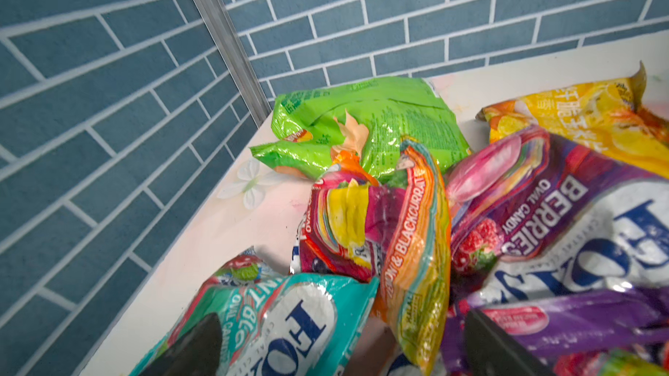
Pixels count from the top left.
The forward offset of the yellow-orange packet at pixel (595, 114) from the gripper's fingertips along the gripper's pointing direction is 12 cm.
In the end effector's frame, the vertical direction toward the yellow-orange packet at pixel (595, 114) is up.
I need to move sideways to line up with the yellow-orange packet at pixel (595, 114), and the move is 20 cm to the right.
